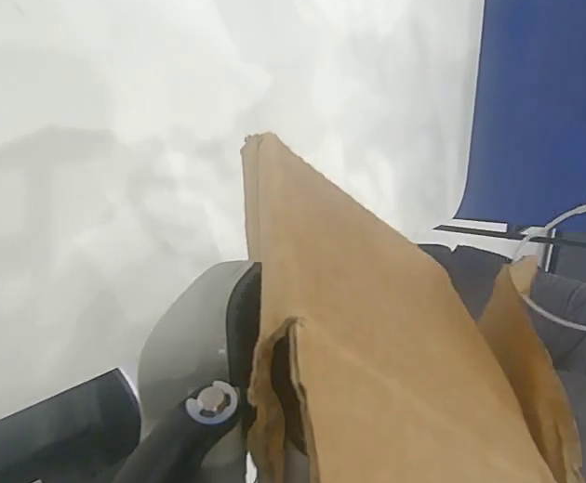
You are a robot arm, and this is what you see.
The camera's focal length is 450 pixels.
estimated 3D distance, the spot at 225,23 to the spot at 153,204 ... 10 centimeters
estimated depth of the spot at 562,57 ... 55 centimeters
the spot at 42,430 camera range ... 56 centimeters
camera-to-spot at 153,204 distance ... 22 centimeters
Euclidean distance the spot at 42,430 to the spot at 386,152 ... 56 centimeters
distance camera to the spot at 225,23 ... 25 centimeters
